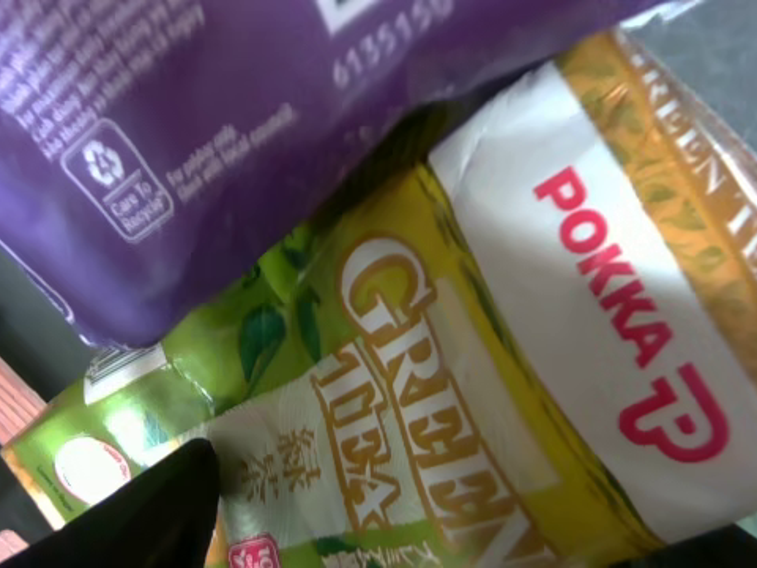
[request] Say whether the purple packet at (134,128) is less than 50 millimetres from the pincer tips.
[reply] nope
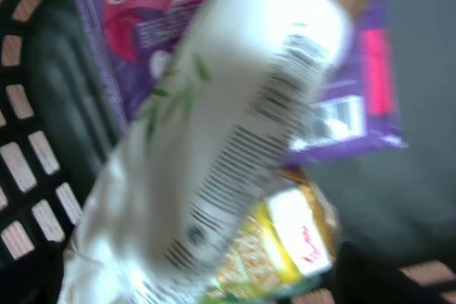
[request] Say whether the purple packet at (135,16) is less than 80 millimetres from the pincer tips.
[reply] nope
